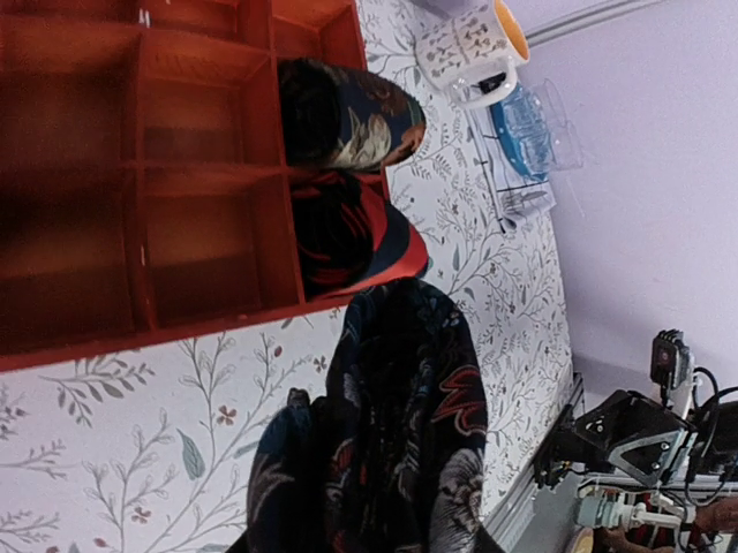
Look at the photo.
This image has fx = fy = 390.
Question: In the actual world, the surface at (167,32) is how far from the surface at (195,427)? In cm, please.
Answer: 23.4 cm.

Question: In the actual world, the surface at (203,83) is how far from the surface at (225,416)? In cm, please.
Answer: 22.4 cm.

Question: In the actual world, the surface at (70,195) is how far from the surface at (414,149)? In cm, please.
Answer: 21.0 cm.

